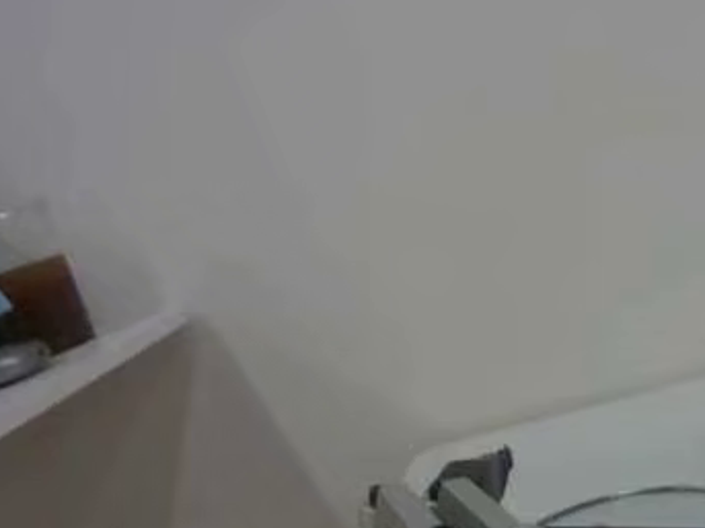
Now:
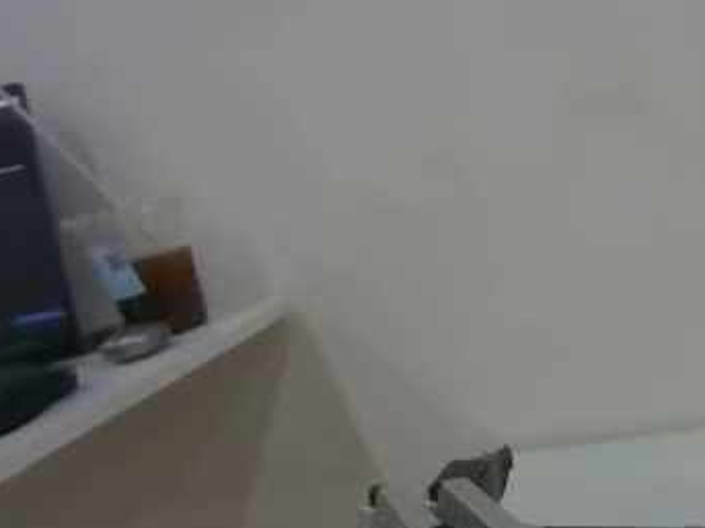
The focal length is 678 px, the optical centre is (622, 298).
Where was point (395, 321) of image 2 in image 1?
[311, 316]
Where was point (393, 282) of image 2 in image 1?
[304, 274]
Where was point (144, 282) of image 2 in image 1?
[10, 299]
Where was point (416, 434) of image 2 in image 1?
[347, 435]
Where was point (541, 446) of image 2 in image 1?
[483, 431]
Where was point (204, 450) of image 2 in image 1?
[110, 482]
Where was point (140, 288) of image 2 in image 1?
[6, 306]
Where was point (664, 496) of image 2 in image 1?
[616, 463]
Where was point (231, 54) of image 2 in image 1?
[88, 37]
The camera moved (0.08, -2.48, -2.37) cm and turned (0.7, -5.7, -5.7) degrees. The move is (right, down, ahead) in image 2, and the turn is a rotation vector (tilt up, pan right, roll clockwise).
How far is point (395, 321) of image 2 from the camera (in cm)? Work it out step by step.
Same point in image 1: (311, 316)
Lens distortion: small
Without the rotation = (311, 316) rotated by (-0.7, 5.7, 5.7) degrees = (389, 297)
Parallax in y = 297 - 321 = -24 px
Pixels from centre = 297 - 298 = -1 px
Depth = (focal length * move down - pixels from centre * move ahead) / parallax = (678 * (-2.48) - (-1) * (-2.37)) / (-24) = (-1681.44 - 2.37) / (-24) = -1683.81 / (-24) = 70.2 cm
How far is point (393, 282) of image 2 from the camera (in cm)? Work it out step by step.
Same point in image 1: (304, 274)
Lens distortion: small
Without the rotation = (304, 274) rotated by (-0.7, 5.7, 5.7) degrees = (386, 256)
Parallax in y = 256 - 282 = -26 px
Pixels from centre = 256 - 298 = -42 px
Depth = (focal length * move down - pixels from centre * move ahead) / parallax = (678 * (-2.48) - (-42) * (-2.37)) / (-26) = (-1681.44 - 99.54) / (-26) = -1780.98 / (-26) = 68.5 cm
